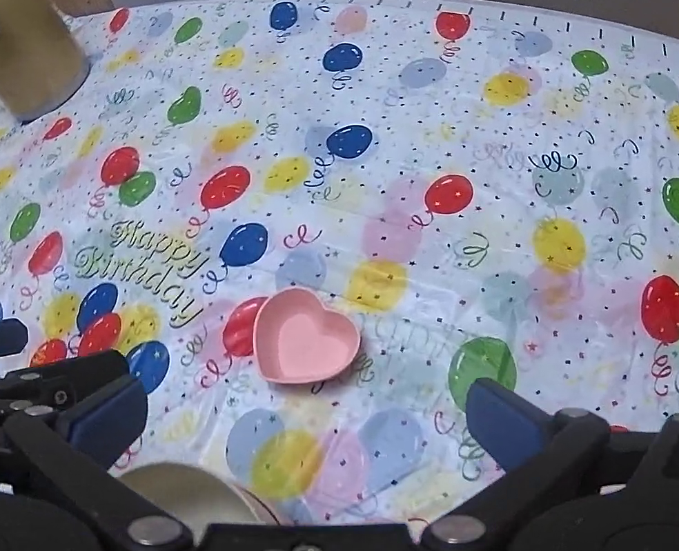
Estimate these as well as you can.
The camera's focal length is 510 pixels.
Q1. Estimate the camera's range to the pink heart-shaped dish near (306, 338). I need it in millimeters. Roughly is fine.
A1. About 351 mm

Q2. depth check: the spot at pixel (265, 361) vs the gold jug near (16, 49), which is farther
A2. The gold jug near (16, 49)

Q3. What's the depth to the cream bowl near (175, 490)? I need it in millimeters. Roughly is fine.
A3. About 235 mm

Q4. Guess how far the spot at pixel (640, 429) is from the lens. I need it in millimeters. Roughly is fine.
A4. About 269 mm

